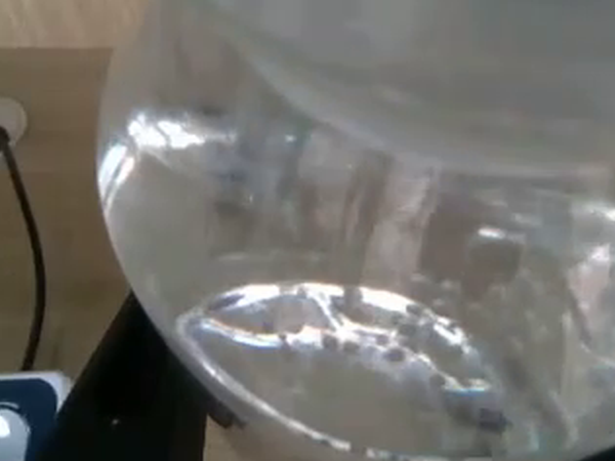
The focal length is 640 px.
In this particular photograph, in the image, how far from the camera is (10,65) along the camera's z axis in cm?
45.6

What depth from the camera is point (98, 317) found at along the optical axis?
0.34m

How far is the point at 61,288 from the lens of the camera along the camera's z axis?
1.170 ft

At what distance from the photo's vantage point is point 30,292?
0.36 m

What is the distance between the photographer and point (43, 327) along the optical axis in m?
0.34

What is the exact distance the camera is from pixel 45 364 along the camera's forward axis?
0.33 meters

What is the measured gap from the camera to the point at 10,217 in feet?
1.27

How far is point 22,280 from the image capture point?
0.36 meters
